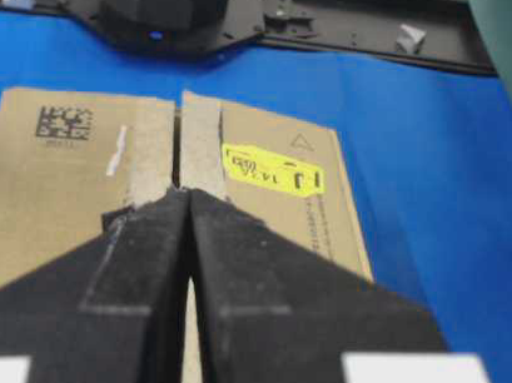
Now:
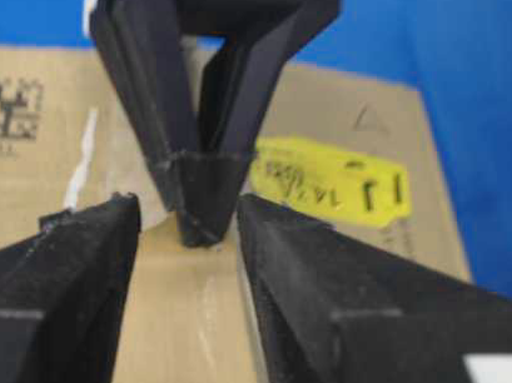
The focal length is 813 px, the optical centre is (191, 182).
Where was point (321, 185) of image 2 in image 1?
[267, 172]
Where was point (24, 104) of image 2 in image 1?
[80, 121]
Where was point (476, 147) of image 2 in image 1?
[394, 198]
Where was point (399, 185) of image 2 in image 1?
[318, 178]
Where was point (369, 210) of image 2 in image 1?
[298, 188]
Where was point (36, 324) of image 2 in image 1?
on the gripper
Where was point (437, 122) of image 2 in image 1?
[366, 180]
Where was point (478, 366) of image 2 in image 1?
on the gripper
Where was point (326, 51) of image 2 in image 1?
hidden
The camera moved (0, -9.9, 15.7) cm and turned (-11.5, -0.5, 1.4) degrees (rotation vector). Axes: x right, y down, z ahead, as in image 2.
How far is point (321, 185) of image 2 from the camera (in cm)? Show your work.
Match in image 1: (267, 172)
Lens distortion: small
With the camera's turn undone = (267, 172) rotated by (11.5, 0.5, -1.4) degrees = (274, 4)
Disparity in y = 4 - 185 = -181 px
Pixels from centre = 4 - 182 = -178 px
Depth = (focal length × move down - pixels from centre × move ahead) / disparity = (813 × (-9.9) - (-178) × 15.7) / (-181) = (-8048.7 - (-2794.6)) / (-181) = -5254.1 / (-181) = 29.0 cm
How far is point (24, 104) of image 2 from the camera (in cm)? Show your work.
Match in image 1: (80, 121)
Lens distortion: small
With the camera's turn undone = (80, 121) rotated by (11.5, 0.5, -1.4) degrees = (80, -45)
Disparity in y = -45 - 104 = -149 px
Pixels from centre = -45 - 182 = -227 px
Depth = (focal length × move down - pixels from centre × move ahead) / disparity = (813 × (-9.9) - (-227) × 15.7) / (-149) = (-8048.7 - (-3563.9)) / (-149) = -4484.8 / (-149) = 30.1 cm
